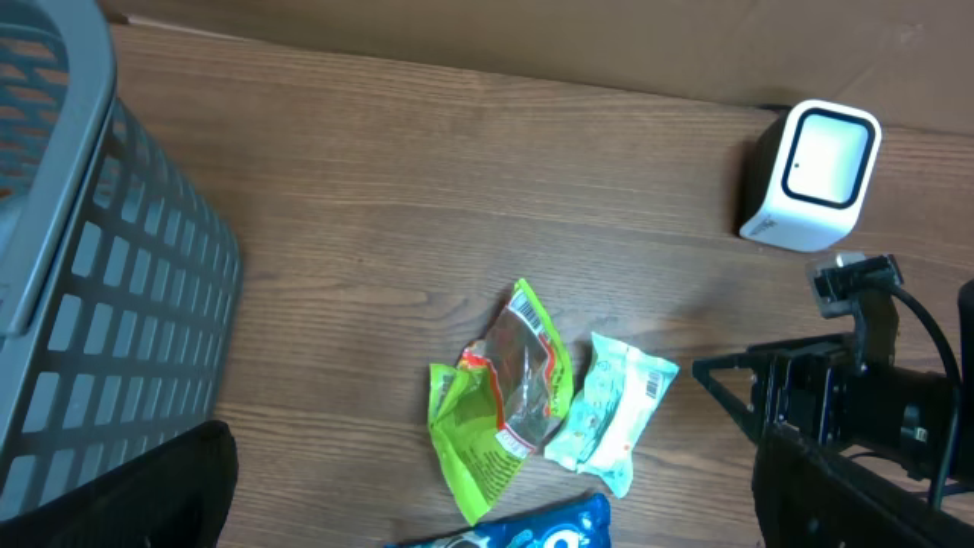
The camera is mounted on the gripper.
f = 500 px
What's the actual width across the green packet located at (502, 395)?
(A) 4 inches (B) 8 inches
A
